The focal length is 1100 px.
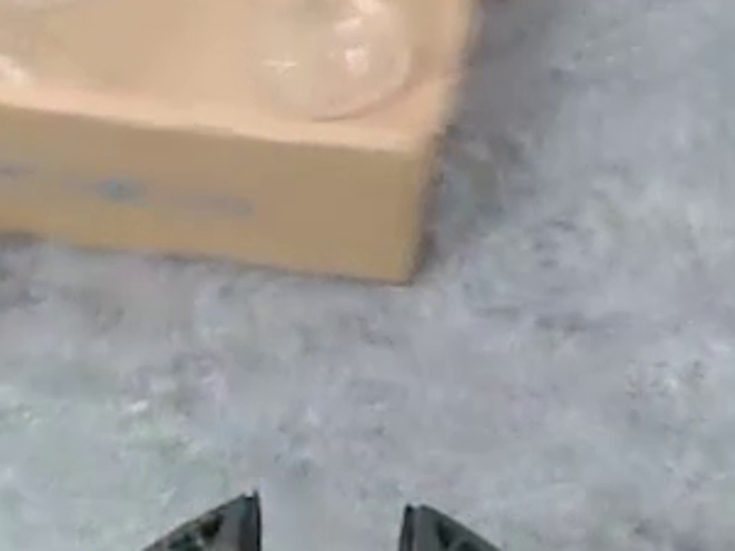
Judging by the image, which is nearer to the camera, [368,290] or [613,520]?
[613,520]

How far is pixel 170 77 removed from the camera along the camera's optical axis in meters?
0.29

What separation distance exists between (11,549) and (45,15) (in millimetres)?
144

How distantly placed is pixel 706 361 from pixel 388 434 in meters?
0.07

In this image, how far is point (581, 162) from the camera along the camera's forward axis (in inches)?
10.80

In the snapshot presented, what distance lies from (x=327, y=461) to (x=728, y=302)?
3.92 inches

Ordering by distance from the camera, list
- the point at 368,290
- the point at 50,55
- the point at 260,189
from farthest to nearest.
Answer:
the point at 50,55, the point at 368,290, the point at 260,189

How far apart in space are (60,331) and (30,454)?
0.099ft

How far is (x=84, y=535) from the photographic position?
231 millimetres

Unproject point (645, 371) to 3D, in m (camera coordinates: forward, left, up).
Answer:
(0.246, -0.062, -0.021)

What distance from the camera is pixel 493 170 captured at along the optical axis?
0.27 metres

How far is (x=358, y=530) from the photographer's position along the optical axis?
23.0cm

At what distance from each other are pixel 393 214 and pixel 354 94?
6.8 centimetres

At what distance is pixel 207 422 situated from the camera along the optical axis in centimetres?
24.3

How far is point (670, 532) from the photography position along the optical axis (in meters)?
0.23

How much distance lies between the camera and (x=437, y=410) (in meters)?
0.24

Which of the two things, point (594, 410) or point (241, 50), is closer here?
point (594, 410)

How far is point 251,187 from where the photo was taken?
0.751ft

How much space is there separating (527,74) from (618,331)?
76mm

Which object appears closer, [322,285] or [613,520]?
[613,520]

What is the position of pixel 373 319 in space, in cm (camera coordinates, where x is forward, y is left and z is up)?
(25.5, -0.1, -1.0)

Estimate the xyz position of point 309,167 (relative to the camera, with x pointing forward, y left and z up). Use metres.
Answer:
(0.219, 0.011, 0.021)

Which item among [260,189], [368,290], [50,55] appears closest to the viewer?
[260,189]
